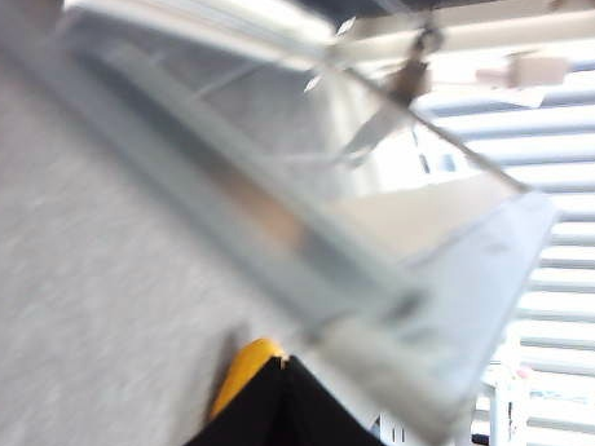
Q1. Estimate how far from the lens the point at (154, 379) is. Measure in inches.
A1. 10.7 inches

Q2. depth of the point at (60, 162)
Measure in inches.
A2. 8.7 inches

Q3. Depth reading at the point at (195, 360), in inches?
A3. 11.9 inches

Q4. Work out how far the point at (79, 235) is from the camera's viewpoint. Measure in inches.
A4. 9.0 inches

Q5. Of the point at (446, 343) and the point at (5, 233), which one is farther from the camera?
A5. the point at (5, 233)

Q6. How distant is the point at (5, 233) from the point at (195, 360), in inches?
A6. 5.2 inches

